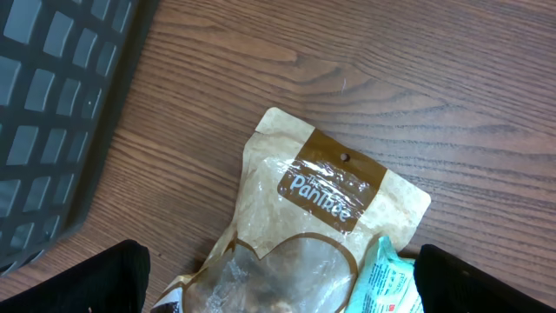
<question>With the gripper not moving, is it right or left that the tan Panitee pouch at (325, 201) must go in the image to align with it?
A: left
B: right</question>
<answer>A</answer>
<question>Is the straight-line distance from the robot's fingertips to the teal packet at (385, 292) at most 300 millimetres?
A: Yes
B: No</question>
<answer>A</answer>
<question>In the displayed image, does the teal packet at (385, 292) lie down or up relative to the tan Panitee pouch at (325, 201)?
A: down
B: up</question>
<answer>A</answer>
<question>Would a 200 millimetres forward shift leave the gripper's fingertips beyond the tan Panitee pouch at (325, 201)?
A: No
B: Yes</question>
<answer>B</answer>
